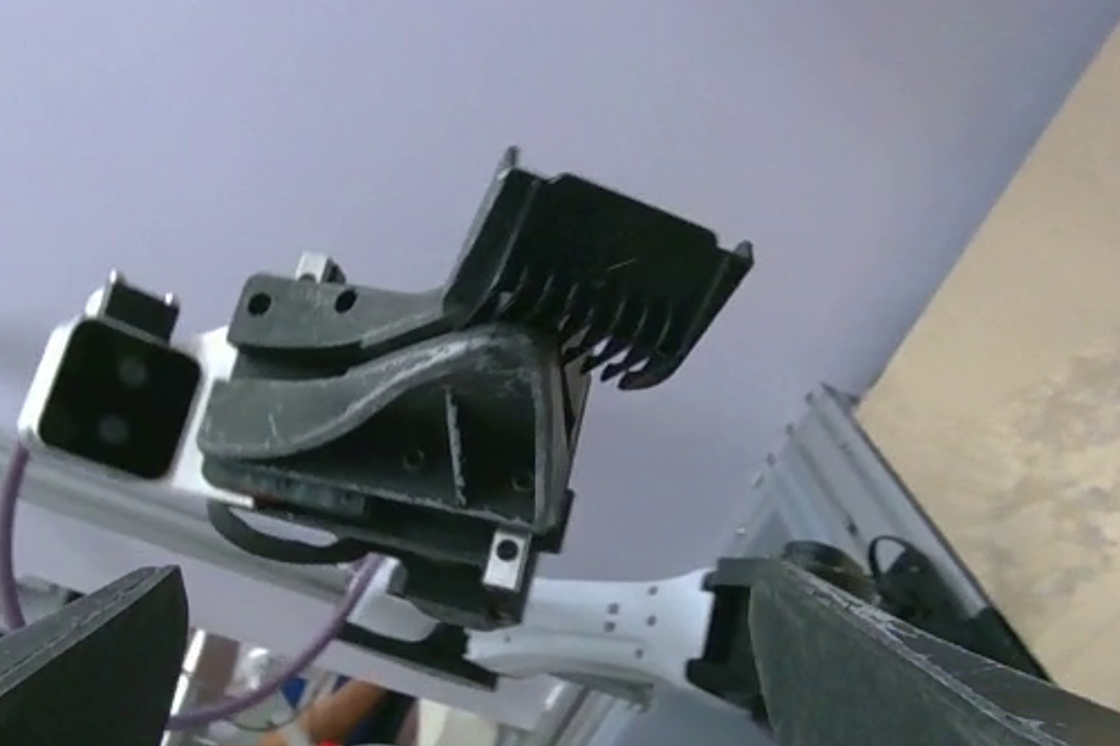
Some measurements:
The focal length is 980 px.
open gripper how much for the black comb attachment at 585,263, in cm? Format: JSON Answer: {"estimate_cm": 3.3}
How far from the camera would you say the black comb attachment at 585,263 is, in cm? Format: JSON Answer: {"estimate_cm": 17.5}
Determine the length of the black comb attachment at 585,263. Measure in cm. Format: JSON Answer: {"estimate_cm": 4.7}
